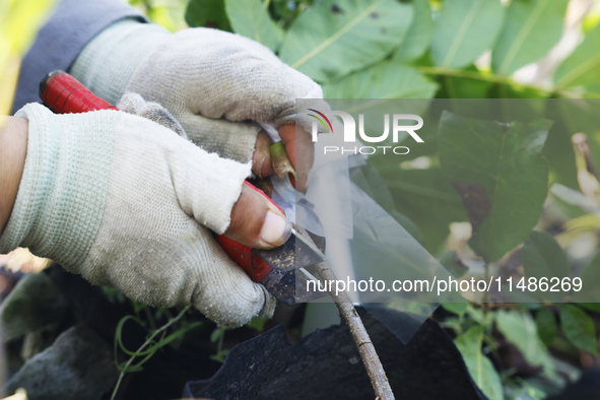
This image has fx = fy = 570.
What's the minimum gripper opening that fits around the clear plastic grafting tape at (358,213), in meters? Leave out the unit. 0.056
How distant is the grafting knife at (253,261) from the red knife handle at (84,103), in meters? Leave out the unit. 0.123
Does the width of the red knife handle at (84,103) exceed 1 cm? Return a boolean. true
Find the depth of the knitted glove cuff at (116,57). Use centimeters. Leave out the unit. 37.9
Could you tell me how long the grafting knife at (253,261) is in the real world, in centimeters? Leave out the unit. 18.6
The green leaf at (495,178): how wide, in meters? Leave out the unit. 0.061
